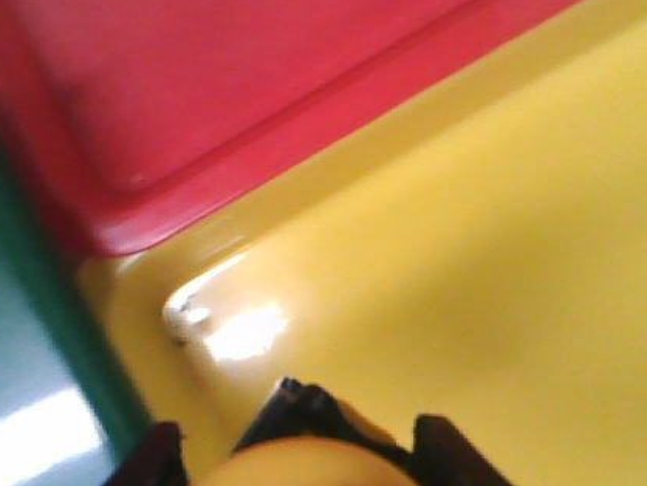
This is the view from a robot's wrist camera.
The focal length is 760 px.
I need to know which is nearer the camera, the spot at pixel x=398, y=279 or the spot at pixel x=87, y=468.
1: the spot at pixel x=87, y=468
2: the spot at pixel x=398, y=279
1
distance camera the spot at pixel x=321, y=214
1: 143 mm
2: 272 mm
2
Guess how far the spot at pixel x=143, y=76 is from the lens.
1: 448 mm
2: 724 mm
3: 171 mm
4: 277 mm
4
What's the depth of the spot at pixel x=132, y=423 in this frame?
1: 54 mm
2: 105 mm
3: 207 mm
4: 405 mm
3
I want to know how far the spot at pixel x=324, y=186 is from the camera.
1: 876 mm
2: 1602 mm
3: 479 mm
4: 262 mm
4
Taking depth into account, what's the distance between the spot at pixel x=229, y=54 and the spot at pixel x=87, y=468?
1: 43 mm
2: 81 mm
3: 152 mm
3
